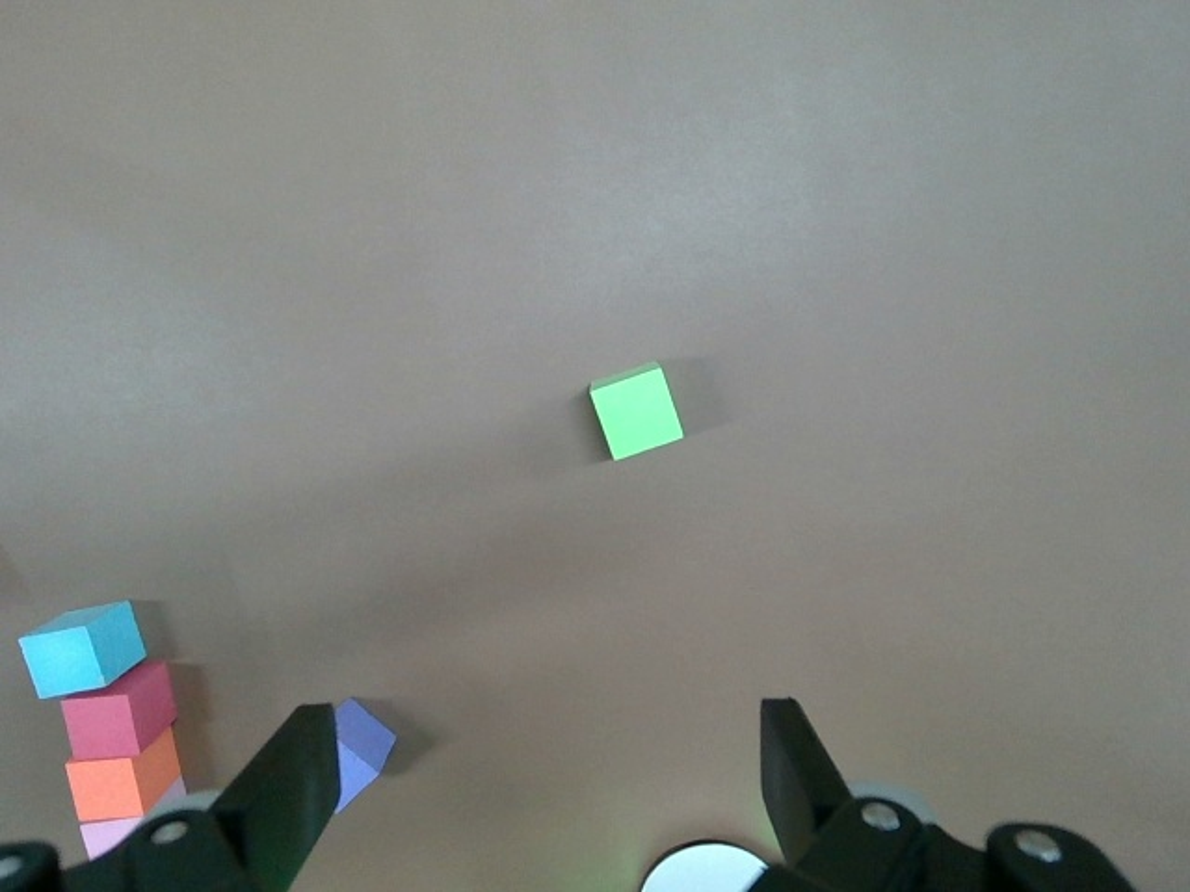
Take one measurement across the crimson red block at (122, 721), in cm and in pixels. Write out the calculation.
Real size ≈ 6.6 cm
Opposite edges: (113, 682), (130, 755)
Size in the image = √((130 - 113)² + (755 - 682)²) = 75 px
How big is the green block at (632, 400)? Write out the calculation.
Real size ≈ 6.7 cm
Opposite edges: (623, 372), (649, 449)
Size in the image = √((649 - 623)² + (449 - 372)²) = 81 px
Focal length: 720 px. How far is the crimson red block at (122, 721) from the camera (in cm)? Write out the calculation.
Distance from the camera = focal length · real size / size in the image = 720 · 6.6 / 75 = 63.4 cm
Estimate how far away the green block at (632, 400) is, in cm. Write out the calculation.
Distance from the camera = focal length · real size / size in the image = 720 · 6.7 / 81 = 59.6 cm
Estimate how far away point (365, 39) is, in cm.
58.4
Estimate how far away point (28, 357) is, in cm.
63.4
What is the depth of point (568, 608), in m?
0.678
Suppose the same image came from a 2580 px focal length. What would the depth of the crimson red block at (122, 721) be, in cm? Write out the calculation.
Distance from the camera = focal length · real size / size in the image = 2580 · 6.6 / 75 = 227.0 cm
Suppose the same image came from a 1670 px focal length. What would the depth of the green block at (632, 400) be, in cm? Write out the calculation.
Distance from the camera = focal length · real size / size in the image = 1670 · 6.7 / 81 = 138.1 cm
